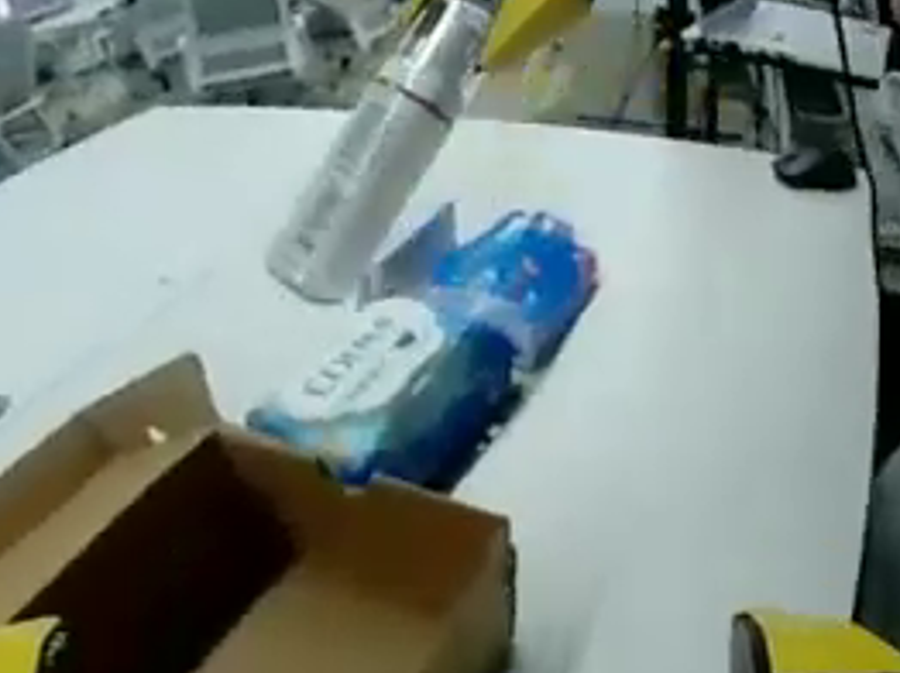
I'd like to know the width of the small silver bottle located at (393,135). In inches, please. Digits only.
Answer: 1.4
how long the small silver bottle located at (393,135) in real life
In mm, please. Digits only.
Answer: 122
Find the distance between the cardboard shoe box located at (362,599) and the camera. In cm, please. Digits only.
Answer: 34.7
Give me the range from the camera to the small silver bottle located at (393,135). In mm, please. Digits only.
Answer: 246
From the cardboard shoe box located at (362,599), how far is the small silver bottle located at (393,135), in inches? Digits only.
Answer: 9.0
